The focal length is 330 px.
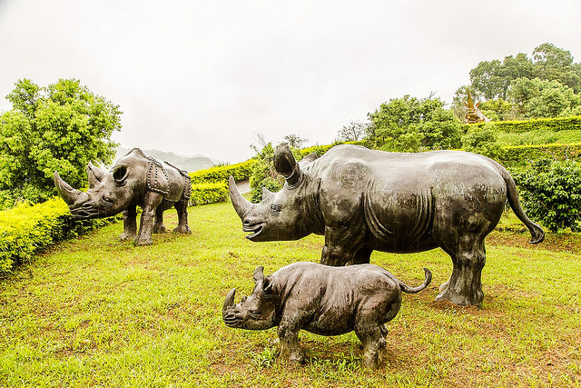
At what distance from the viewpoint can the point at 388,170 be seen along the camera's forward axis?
429 cm

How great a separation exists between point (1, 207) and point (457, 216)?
42.9 ft

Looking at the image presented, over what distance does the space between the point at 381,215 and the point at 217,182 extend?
20211 mm

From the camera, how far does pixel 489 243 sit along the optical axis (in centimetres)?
924

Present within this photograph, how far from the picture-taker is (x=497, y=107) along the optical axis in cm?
3972

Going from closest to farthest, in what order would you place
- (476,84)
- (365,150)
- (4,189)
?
(365,150), (4,189), (476,84)

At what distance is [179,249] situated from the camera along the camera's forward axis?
7805mm

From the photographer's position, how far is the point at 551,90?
104 ft

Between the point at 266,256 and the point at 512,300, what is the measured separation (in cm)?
447

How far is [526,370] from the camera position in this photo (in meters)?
3.20

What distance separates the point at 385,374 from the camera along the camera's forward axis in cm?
300

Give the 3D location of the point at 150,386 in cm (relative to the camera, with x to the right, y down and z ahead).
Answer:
(-124, 170, 295)

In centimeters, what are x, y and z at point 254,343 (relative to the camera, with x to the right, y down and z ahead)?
(-39, 161, 359)

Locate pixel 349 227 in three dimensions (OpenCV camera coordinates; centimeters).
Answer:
(73, 42, 414)

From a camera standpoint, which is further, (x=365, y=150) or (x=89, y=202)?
(x=89, y=202)

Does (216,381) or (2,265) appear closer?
(216,381)

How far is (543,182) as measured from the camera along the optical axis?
9.16m

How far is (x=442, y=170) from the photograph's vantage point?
4.10 meters

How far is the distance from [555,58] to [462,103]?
60.5ft

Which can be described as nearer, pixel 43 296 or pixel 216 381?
pixel 216 381

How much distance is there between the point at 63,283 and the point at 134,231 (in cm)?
329

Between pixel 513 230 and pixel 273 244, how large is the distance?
24.3 ft

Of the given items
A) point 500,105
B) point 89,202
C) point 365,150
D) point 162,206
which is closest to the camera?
point 365,150
